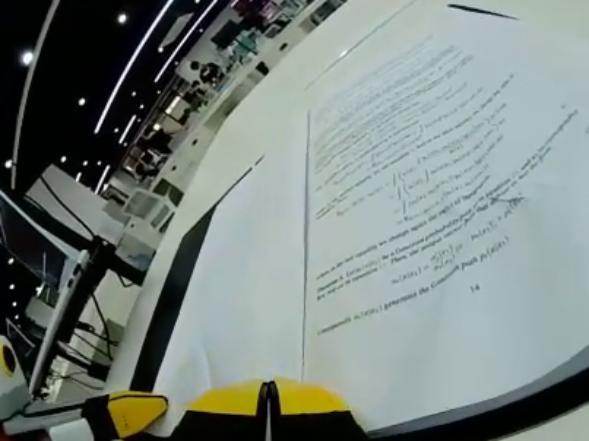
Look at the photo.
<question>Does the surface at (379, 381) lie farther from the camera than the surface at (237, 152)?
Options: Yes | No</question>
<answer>No</answer>
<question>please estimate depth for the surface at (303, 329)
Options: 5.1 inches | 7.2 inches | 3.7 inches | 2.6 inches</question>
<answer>5.1 inches</answer>
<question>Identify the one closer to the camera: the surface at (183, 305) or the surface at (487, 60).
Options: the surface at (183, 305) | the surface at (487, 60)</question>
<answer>the surface at (487, 60)</answer>
